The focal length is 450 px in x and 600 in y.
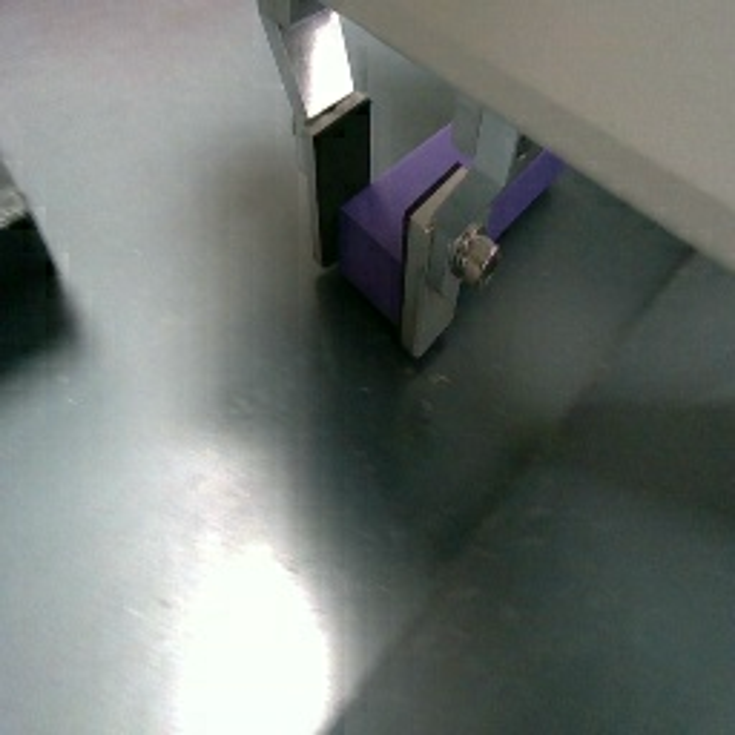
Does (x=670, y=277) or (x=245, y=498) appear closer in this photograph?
(x=245, y=498)

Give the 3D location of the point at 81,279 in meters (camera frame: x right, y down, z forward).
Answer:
(-0.096, -0.023, 0.154)

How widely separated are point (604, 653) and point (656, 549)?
0.063 feet

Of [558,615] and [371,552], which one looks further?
[371,552]

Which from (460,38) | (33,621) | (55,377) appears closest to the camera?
(460,38)

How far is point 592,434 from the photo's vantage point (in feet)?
0.367

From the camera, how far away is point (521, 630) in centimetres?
8.2

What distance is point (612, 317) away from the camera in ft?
0.509

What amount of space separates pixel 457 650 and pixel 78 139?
0.210 m

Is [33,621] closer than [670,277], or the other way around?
[33,621]

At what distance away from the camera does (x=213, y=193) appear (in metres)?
0.177

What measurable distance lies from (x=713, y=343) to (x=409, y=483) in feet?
0.276

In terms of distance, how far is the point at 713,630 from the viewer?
0.067 m

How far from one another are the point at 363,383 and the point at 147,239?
92mm

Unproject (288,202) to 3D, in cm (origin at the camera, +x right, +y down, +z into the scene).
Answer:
(-2.8, -4.9, 17.7)

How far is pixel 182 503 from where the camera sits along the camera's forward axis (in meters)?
0.119

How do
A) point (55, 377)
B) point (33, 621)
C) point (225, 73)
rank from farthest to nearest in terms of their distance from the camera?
point (225, 73)
point (55, 377)
point (33, 621)

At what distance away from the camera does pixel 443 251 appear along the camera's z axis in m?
0.112

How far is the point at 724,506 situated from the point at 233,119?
202mm

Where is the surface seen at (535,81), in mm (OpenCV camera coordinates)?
(23, -28, 59)

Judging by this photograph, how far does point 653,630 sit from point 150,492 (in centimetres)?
11.4

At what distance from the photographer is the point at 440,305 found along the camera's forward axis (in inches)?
5.24

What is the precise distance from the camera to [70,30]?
0.771ft
